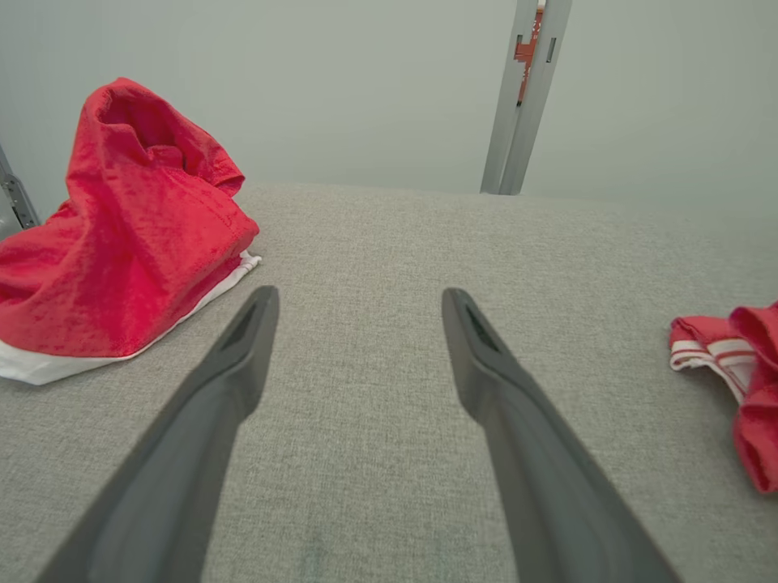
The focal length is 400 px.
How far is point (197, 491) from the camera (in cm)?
6.3
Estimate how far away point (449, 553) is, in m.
0.16
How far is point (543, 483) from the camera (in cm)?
6.0
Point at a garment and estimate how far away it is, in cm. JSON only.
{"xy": [83, 288], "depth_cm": 21.3}
